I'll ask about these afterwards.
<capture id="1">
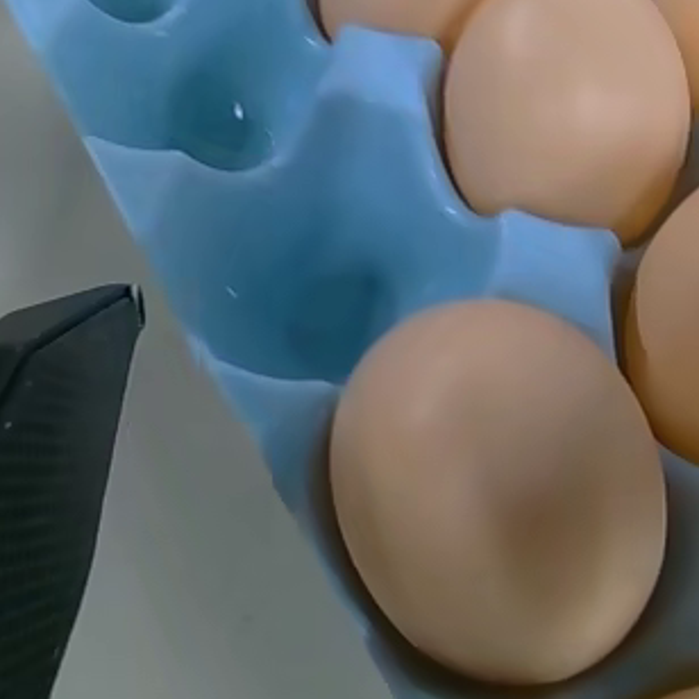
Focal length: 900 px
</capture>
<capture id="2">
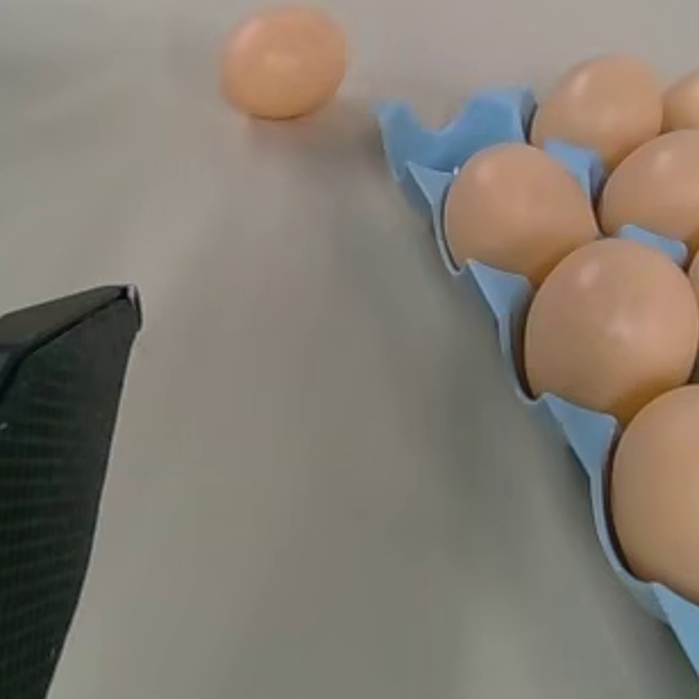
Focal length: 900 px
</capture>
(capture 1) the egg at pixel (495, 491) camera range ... 0.103 m
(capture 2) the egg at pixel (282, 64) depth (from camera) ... 0.315 m
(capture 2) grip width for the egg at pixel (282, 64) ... 0.044 m
